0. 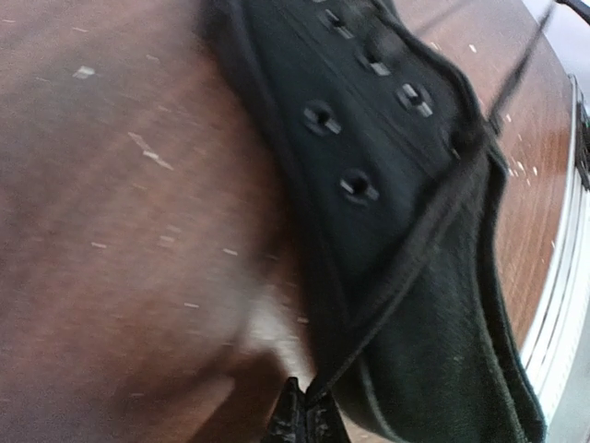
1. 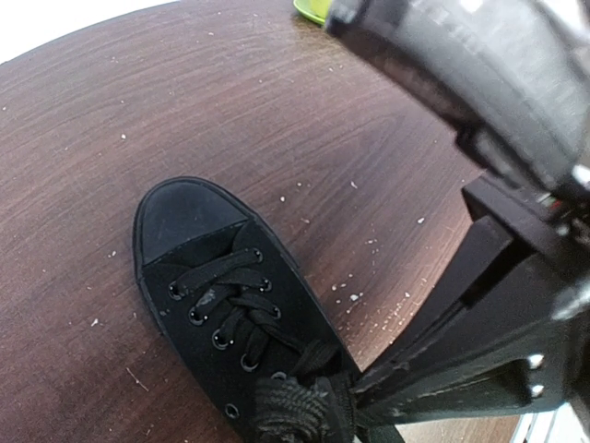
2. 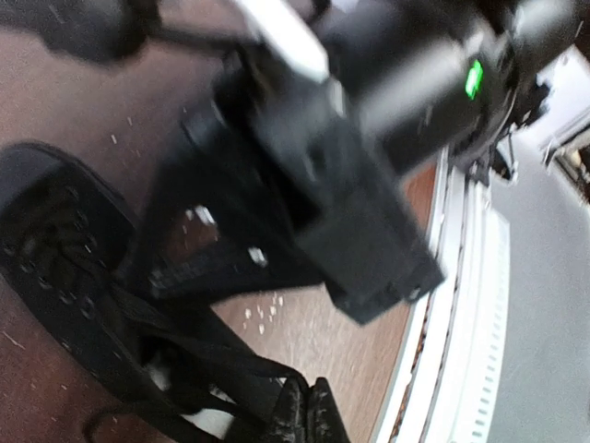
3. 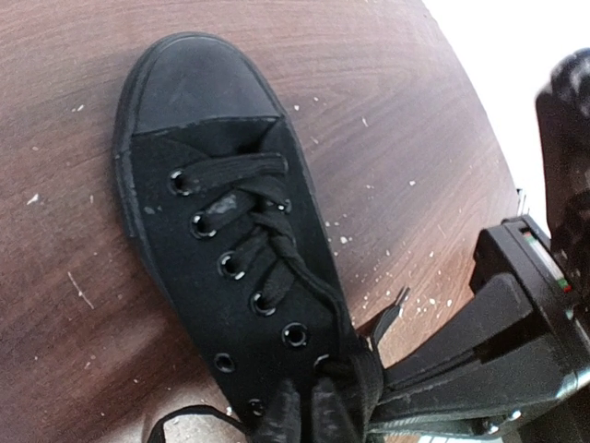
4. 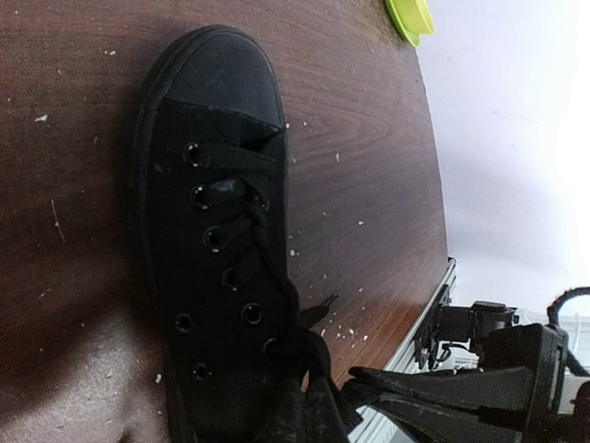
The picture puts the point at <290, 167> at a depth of 9in.
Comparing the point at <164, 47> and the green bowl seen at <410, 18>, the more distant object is the green bowl seen at <410, 18>.
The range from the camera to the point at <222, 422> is 4in.
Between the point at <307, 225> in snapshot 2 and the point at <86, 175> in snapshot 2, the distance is 7in.
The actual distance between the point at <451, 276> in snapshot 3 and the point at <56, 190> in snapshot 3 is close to 12in.
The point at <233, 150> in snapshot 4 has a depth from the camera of 5in.
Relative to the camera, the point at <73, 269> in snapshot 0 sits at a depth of 3in.
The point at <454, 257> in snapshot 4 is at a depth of 26in.
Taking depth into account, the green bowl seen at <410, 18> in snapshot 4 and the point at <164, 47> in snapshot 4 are 18in apart.
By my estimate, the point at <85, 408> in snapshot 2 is 5in from the camera.
